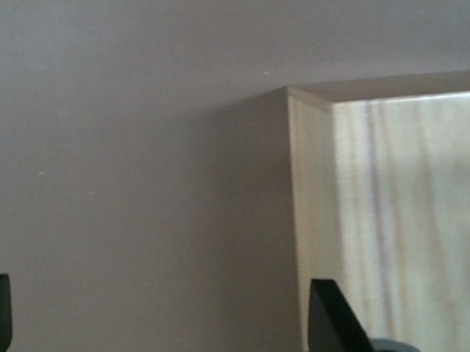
**The box near [464, 217], left or right of the fingertips, and how much?**
23.0cm right

**How far to go forward till I'm level with the box near [464, 217]?**
roughly 24.3cm

